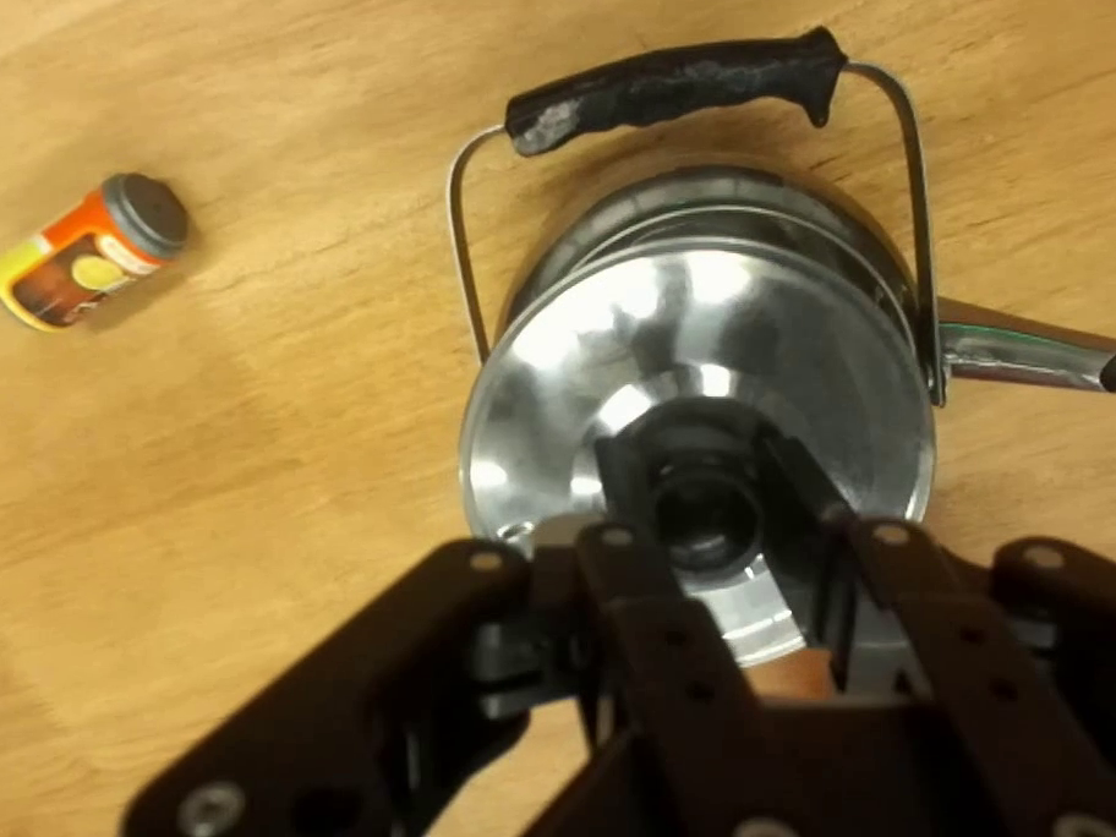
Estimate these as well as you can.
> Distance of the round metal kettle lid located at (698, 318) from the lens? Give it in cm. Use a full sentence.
The camera is separated from the round metal kettle lid located at (698, 318) by 17.0 cm.
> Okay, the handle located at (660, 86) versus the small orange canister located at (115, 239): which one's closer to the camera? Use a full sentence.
Of the handle located at (660, 86) and the small orange canister located at (115, 239), the camera is closer to the handle.
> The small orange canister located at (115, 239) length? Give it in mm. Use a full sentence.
From one end to the other, the small orange canister located at (115, 239) is roughly 59 mm.
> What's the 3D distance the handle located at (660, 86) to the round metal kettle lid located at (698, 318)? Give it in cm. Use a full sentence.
The actual distance between the handle located at (660, 86) and the round metal kettle lid located at (698, 318) is close to 6.1 cm.
